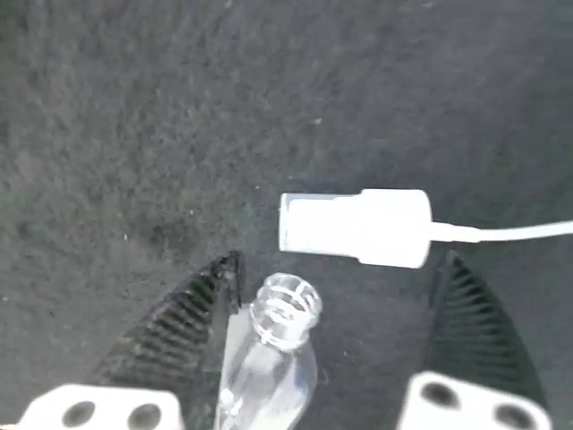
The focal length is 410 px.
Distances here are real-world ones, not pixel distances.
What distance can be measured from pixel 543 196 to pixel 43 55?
0.503 feet

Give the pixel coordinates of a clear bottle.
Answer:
(268, 358)

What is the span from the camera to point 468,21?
0.353 feet

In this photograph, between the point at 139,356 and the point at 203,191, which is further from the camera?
the point at 203,191

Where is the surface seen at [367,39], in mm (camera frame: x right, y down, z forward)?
(23, -46, 110)

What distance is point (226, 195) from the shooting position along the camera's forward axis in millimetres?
129

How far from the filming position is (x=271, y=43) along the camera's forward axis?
111 millimetres

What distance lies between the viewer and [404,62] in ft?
0.368

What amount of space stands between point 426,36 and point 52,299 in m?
0.148

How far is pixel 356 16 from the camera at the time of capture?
10.8 cm

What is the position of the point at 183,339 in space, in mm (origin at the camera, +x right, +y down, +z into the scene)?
(-23, 30, 95)

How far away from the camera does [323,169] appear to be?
12.5cm

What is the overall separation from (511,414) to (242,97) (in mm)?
97

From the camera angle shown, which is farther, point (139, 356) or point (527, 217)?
point (527, 217)

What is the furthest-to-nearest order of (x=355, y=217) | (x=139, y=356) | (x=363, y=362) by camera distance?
(x=363, y=362) → (x=355, y=217) → (x=139, y=356)

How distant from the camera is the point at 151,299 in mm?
146

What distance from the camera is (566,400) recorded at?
16.2 cm
